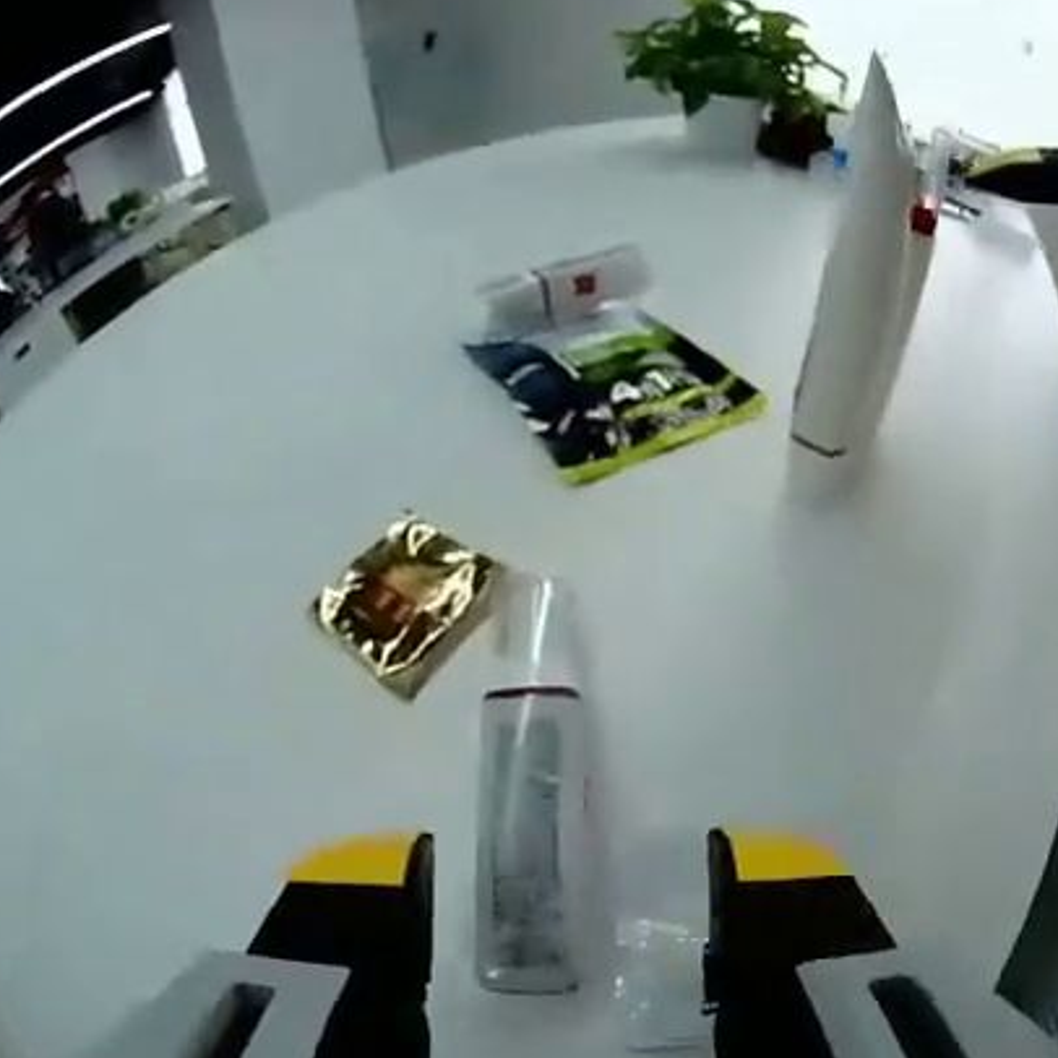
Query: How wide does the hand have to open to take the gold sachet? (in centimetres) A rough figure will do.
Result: 6 cm.
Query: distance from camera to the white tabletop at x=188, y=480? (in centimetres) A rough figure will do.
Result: 28 cm.
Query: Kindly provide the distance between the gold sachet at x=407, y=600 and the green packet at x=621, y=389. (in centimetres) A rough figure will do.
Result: 15 cm.
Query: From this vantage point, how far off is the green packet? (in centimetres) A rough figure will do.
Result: 27 cm.
